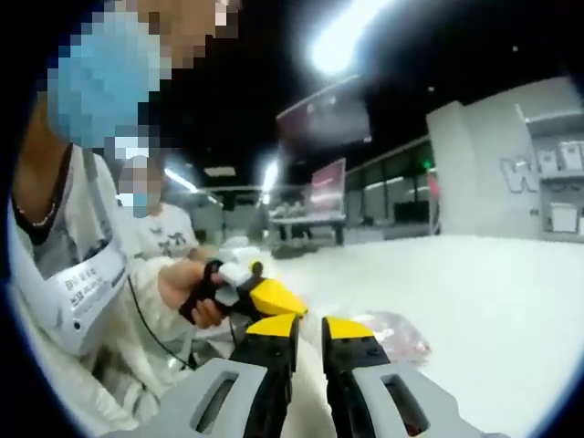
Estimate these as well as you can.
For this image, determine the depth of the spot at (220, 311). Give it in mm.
168 mm
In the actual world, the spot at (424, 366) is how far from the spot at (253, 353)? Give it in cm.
14.7 cm
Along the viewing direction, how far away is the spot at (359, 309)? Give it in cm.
24.4 cm
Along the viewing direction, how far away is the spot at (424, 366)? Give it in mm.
109 mm
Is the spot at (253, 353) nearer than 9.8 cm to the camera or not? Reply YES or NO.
YES
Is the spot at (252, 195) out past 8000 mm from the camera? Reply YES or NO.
NO
